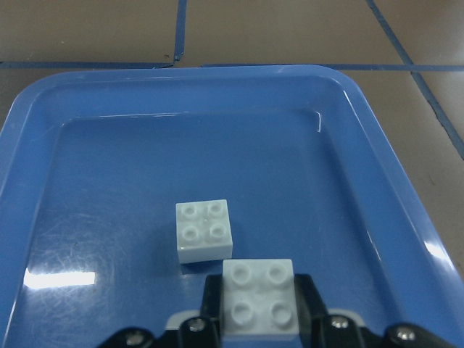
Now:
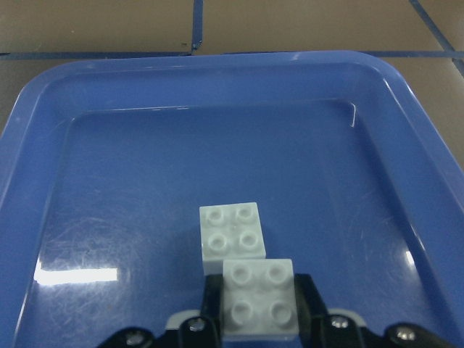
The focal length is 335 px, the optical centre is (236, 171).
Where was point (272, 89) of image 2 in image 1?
[245, 99]
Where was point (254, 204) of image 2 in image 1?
[224, 200]
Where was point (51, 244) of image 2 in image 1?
[42, 237]
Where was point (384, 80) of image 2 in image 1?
[344, 91]
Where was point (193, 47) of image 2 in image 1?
[175, 58]
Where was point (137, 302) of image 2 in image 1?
[119, 287]
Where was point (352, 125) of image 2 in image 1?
[319, 131]
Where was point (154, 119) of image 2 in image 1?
[138, 125]
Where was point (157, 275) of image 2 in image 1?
[138, 263]
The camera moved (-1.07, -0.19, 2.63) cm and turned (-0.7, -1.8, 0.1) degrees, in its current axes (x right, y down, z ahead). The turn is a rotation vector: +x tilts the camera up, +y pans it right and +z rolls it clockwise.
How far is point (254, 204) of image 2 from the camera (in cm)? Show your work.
Match in image 1: (224, 200)
Lens distortion: small
Corrected for the turn = (224, 200) rotated by (0.7, 1.8, -0.1) degrees = (235, 196)
Parallax in x = 235 - 254 = -19 px
Pixels from centre = 235 - 236 = -1 px
Depth = (focal length · move right - pixels from centre · move ahead) / parallax = (335 · (-1.07) - (-1) · 2.63) / (-19) = (-358.45 - (-2.63)) / (-19) = -355.82 / (-19) = 18.7 cm
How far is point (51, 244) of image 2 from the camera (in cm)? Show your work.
Match in image 1: (42, 237)
Lens distortion: small
Corrected for the turn = (42, 237) rotated by (0.7, 1.8, -0.1) degrees = (56, 232)
Parallax in y = 232 - 244 = -12 px
Pixels from centre = 232 - 171 = 61 px
Depth = (focal length · move down - pixels from centre · move ahead) / parallax = (335 · (-0.19) - 61 · 2.63) / (-12) = (-63.65 - 160.43) / (-12) = -224.08 / (-12) = 18.7 cm
